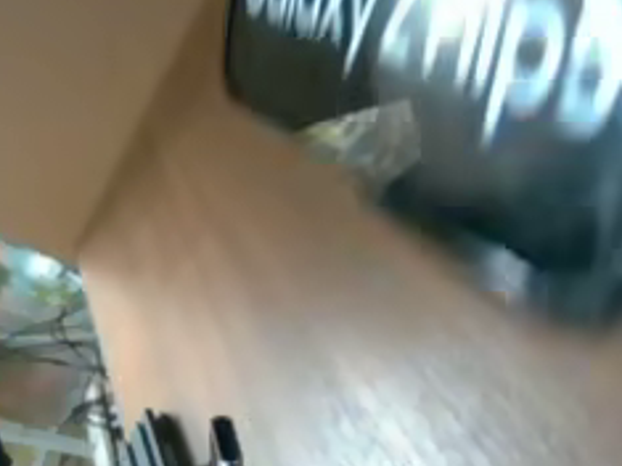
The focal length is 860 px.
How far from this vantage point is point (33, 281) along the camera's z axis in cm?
264.0

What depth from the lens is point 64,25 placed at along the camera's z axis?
2.675 feet

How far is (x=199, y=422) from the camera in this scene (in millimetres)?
594

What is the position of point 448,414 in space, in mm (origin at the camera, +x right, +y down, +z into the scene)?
(64, 86, 411)

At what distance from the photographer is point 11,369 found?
2.469 metres

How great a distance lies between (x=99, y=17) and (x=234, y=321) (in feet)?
1.259

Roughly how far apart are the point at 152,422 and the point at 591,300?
1.187ft

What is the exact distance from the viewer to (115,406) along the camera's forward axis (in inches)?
28.31

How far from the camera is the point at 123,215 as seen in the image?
2.790 ft

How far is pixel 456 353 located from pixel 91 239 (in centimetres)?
57.1

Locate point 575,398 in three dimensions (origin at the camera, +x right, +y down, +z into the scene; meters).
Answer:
(0.107, 0.068, 0.359)

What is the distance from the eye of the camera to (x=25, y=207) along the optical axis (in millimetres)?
879

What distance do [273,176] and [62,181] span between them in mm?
345

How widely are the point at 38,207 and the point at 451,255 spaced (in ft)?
1.860

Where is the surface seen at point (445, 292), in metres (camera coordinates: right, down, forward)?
(0.067, 0.030, 0.442)

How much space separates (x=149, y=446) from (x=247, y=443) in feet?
0.339

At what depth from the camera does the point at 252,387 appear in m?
0.555

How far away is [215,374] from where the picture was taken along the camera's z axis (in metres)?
0.598
